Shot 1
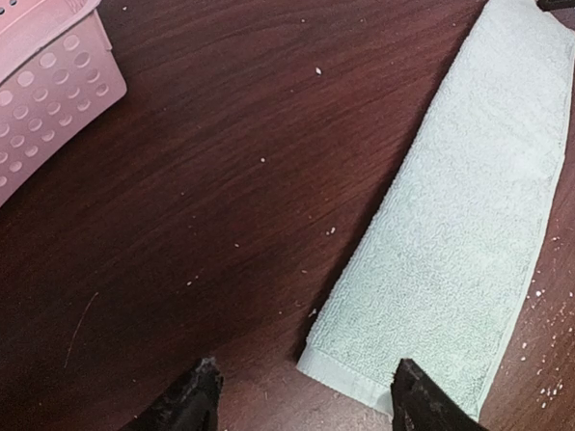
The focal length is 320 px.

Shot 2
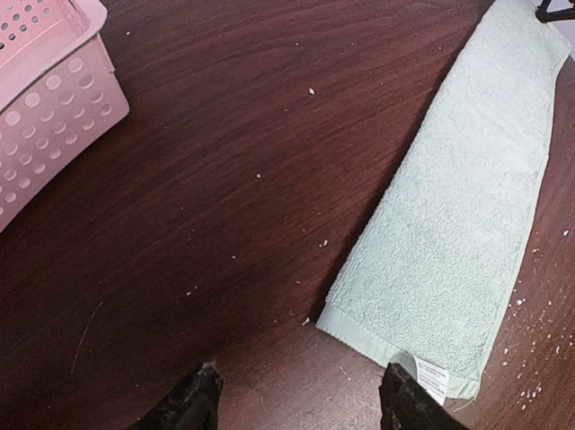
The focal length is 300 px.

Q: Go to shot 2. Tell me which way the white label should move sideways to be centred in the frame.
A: left
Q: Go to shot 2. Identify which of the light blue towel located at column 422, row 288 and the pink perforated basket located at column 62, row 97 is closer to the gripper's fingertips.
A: light blue towel
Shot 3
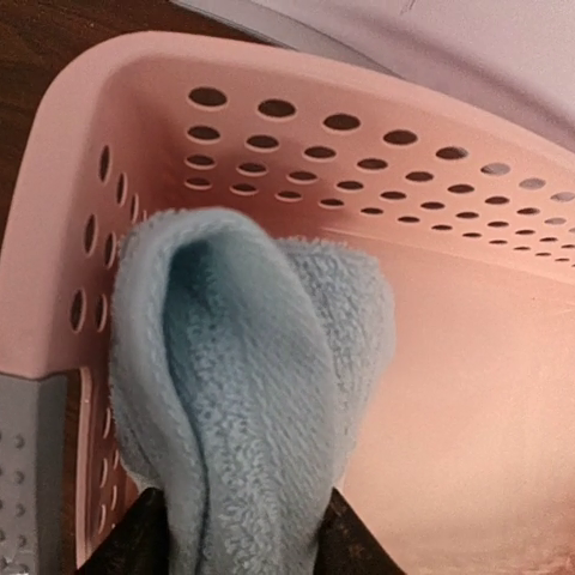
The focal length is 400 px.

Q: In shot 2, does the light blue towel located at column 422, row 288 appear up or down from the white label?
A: up
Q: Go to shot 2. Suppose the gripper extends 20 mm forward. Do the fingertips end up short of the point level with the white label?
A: yes
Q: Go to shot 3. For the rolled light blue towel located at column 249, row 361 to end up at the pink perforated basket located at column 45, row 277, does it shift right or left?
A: left
